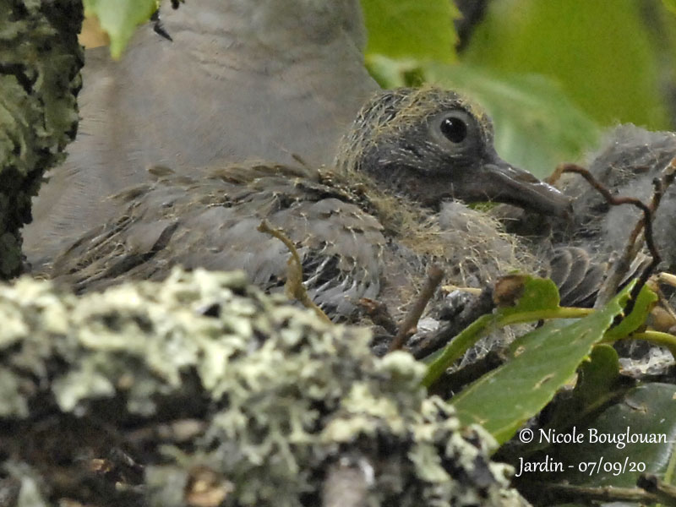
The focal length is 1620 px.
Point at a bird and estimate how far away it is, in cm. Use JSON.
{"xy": [333, 213], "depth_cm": 39.2}
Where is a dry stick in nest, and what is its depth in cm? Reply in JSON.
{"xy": [293, 271], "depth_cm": 31.0}
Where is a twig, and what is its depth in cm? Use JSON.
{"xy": [635, 234], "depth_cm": 32.0}
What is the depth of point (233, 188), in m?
0.401
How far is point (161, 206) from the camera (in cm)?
39.5
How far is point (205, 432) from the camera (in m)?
0.247
